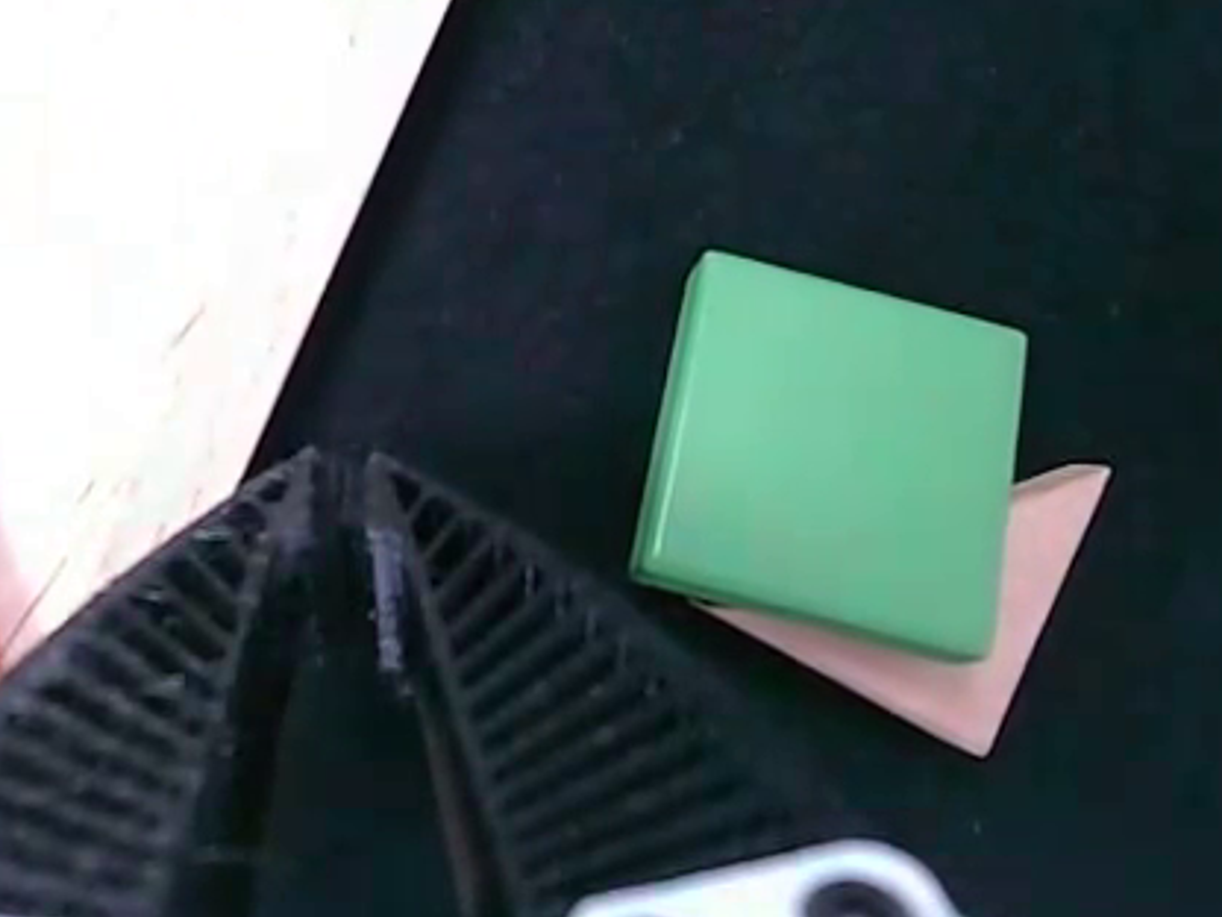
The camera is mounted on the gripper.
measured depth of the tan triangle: 14.2 cm.
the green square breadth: 3.6 cm.
